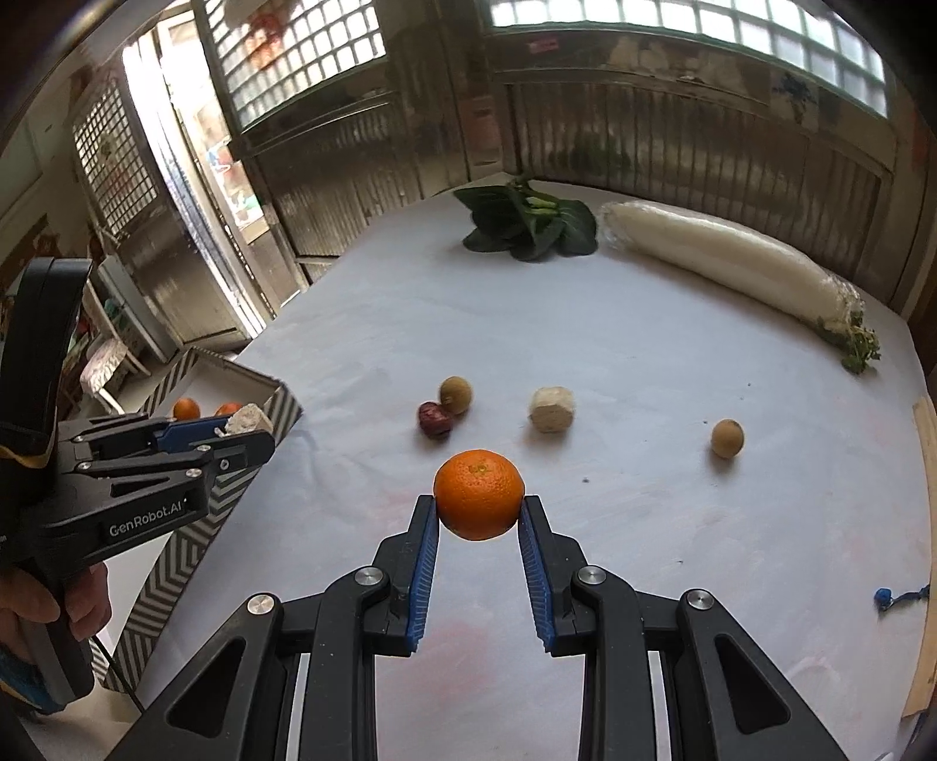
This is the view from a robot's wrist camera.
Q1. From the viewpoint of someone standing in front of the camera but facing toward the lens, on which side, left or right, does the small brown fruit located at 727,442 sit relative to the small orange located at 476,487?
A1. left

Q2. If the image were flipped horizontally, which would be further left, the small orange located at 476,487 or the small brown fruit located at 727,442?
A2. the small brown fruit

